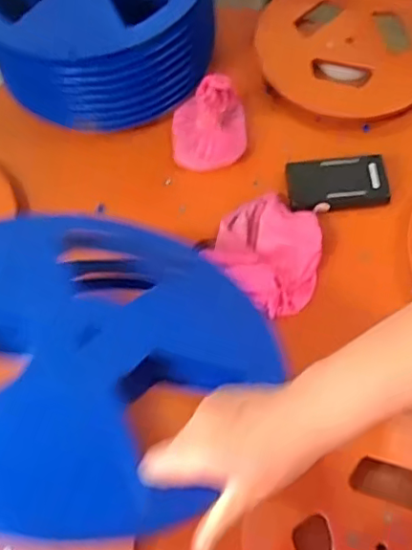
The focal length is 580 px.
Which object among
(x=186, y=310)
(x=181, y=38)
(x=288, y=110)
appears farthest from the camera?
(x=288, y=110)

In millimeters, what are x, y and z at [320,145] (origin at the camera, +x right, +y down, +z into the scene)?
(159, -179, 806)

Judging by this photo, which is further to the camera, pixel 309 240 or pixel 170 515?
pixel 309 240

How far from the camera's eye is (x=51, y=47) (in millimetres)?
699

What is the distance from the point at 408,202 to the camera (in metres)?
0.755

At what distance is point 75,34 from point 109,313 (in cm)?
38.6

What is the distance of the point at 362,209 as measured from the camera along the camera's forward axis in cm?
75.6

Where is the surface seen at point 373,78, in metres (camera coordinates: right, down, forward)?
(0.232, -0.272, 0.804)

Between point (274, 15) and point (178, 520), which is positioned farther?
point (274, 15)

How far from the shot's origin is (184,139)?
784mm

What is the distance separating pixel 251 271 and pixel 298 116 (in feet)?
0.882

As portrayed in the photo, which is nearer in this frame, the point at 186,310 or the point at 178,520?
the point at 178,520

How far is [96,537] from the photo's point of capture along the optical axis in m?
0.365

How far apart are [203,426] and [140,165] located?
585 millimetres

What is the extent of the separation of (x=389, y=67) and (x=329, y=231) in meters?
0.260

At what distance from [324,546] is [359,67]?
0.621 meters

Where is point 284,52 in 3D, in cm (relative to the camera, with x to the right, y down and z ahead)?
(11.2, -32.0, 83.1)

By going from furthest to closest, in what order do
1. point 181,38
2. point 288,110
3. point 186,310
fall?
point 288,110
point 181,38
point 186,310

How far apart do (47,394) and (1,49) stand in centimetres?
48.7

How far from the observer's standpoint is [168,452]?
379 millimetres

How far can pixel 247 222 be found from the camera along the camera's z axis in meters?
0.741

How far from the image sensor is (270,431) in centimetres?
37.3

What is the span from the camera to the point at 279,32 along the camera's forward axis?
2.796 feet
